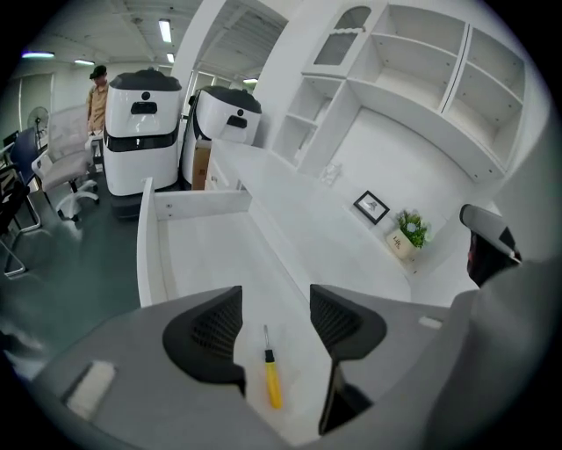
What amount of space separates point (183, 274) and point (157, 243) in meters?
0.10

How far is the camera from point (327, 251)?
0.28m

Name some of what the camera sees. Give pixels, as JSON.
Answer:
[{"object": "screwdriver", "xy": [271, 373]}]

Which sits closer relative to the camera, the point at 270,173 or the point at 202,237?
the point at 202,237

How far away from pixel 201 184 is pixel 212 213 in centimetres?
59.2

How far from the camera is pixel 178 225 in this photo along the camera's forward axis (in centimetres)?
30.8

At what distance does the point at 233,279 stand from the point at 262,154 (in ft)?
2.10

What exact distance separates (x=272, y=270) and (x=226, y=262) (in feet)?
0.40

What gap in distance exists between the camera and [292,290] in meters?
0.31

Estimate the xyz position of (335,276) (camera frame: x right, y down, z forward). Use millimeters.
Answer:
(111, 105, 235)

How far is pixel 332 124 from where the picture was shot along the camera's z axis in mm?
532

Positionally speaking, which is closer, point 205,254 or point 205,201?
point 205,254

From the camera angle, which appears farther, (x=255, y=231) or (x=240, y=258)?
(x=255, y=231)

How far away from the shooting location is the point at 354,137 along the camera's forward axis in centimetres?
61.7

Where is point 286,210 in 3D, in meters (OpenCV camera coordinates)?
(0.022, -0.031, 0.334)

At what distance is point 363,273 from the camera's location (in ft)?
0.90

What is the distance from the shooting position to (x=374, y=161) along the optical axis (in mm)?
566

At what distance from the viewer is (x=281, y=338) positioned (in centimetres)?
21.8
